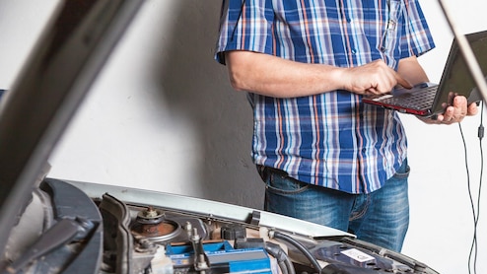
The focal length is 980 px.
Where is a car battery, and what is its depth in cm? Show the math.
Position in the image: (221, 261)
Opposite edges: (167, 254), (271, 266)
Size in pixels = √((271 - 167)² + (266 - 254)²) = 105 px
True size ≈ 20.6 cm
Depth = focal length · true size / size in pixels = 980 · 20.6 / 105 = 192.3 cm
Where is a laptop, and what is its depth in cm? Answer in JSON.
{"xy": [451, 77], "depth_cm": 226.6}
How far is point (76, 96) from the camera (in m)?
1.190
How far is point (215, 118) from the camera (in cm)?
304.9
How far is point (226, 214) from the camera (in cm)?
227.0
